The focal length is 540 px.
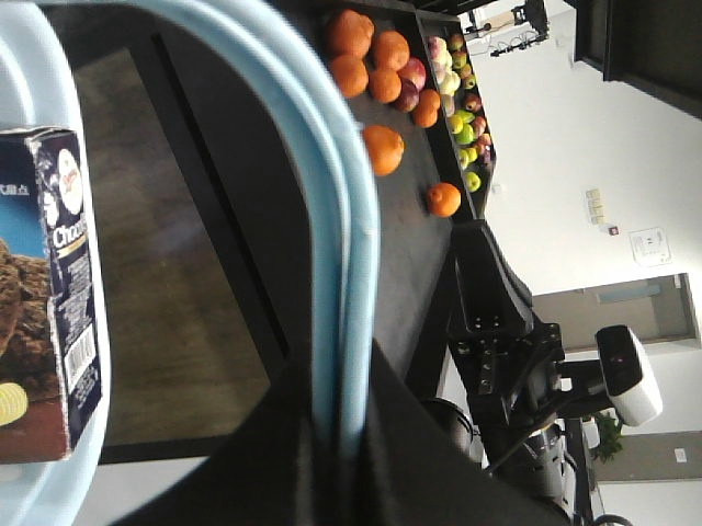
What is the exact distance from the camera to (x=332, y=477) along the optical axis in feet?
0.264

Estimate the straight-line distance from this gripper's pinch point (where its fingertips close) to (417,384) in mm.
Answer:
929

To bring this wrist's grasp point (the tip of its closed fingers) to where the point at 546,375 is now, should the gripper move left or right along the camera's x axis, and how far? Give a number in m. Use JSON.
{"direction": "right", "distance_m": 0.132}

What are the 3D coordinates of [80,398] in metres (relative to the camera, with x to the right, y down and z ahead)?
(-0.098, 0.061, 0.207)

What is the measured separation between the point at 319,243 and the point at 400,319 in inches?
40.04

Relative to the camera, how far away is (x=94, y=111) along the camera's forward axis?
0.785 m

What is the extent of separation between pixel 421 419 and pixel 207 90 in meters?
0.614

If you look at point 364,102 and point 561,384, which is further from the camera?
point 364,102

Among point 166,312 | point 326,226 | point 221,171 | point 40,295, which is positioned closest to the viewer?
point 326,226

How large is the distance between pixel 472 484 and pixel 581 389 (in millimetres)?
314

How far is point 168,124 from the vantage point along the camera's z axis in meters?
0.712

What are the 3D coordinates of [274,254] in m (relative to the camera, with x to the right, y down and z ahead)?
(-0.086, 0.021, 0.736)

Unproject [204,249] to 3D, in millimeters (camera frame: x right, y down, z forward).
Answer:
(-200, 15, 816)

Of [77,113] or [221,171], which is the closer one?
[77,113]

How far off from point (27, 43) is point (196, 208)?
61.0 cm

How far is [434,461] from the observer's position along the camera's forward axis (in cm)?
7.3

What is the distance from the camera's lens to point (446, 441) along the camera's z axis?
0.261 feet

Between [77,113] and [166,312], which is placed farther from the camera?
[166,312]

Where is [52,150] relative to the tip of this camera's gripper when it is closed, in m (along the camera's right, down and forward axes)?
(-0.099, -0.061, 0.067)

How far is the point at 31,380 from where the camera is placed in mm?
190

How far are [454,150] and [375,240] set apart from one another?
5.524 feet

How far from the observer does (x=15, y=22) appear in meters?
0.213

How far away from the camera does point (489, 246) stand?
13.83 inches

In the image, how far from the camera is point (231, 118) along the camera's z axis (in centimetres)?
66.8

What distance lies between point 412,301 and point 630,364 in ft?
2.844

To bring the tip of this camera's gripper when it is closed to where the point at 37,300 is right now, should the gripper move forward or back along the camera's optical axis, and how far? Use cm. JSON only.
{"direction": "forward", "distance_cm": 6.7}

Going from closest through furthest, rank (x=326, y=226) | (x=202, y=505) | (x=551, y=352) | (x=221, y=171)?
(x=202, y=505), (x=326, y=226), (x=551, y=352), (x=221, y=171)
